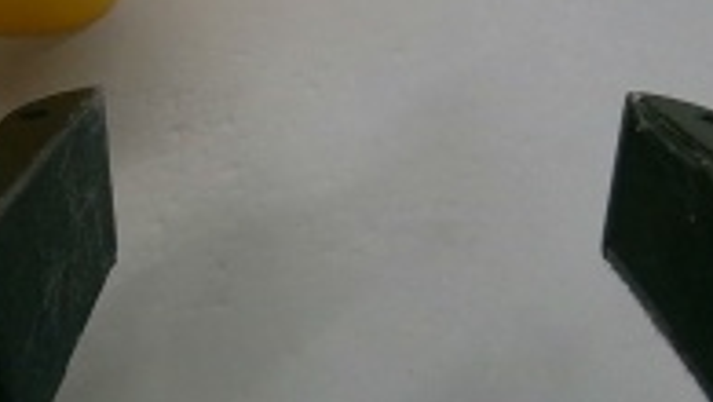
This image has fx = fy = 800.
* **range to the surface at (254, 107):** 5.8 in
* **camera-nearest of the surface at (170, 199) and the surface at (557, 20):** The surface at (170, 199)
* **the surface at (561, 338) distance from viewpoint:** 5.5 in
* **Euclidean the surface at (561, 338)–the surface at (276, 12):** 3.2 in
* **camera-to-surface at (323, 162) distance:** 5.7 in
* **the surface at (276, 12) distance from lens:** 6.1 in
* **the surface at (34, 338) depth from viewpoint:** 3.2 in
